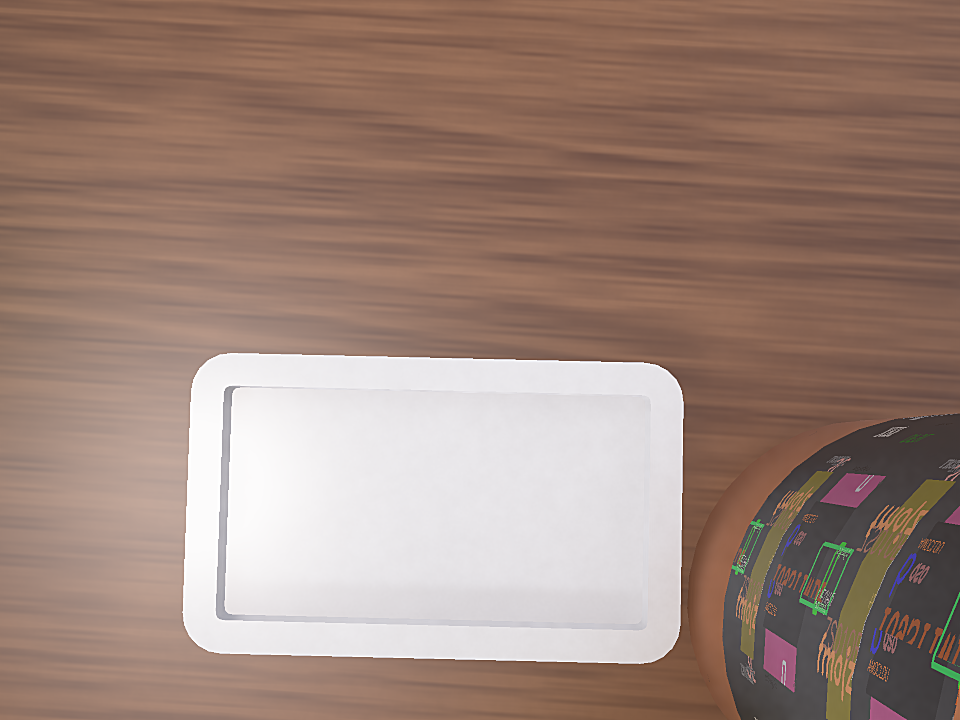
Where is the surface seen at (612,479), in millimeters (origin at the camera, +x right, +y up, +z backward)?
(27, -24, -266)

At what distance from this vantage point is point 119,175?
0.274 m

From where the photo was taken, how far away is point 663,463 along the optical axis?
25.8 cm

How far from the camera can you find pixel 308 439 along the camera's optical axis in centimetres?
26.7

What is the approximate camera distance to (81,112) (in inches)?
10.82

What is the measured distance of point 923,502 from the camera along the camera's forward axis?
0.507 feet

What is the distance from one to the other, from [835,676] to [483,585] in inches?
4.62

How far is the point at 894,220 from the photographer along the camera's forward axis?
27.3 cm

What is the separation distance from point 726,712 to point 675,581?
26 mm

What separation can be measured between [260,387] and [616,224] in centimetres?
8.1

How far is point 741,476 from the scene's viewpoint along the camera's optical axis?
26.6 cm

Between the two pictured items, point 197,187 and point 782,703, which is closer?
point 782,703

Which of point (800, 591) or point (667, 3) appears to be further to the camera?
point (667, 3)

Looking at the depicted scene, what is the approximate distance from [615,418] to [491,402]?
0.026 m

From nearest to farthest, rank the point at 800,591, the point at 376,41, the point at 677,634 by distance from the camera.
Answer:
the point at 800,591
the point at 677,634
the point at 376,41

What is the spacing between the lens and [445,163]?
0.274 metres

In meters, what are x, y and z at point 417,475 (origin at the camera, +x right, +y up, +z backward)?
(-0.013, -0.024, -0.267)
